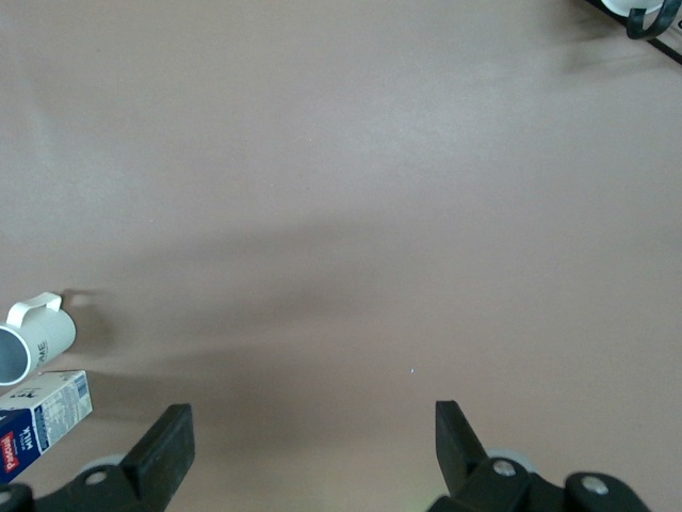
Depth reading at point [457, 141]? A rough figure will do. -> Estimated at 548 mm.
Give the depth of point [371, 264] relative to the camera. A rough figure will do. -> I'd estimate 587 mm.
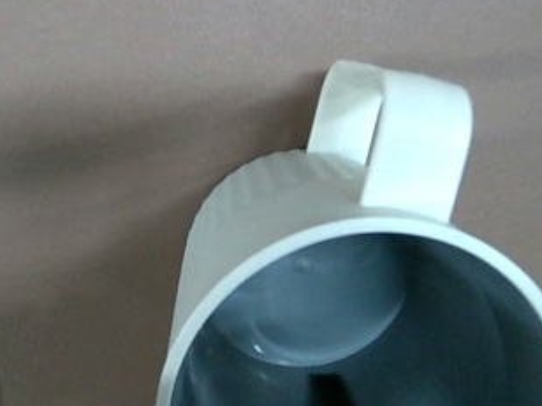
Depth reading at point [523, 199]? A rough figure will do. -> Estimated at 224 mm.
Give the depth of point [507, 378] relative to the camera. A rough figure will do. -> I'd estimate 164 mm.
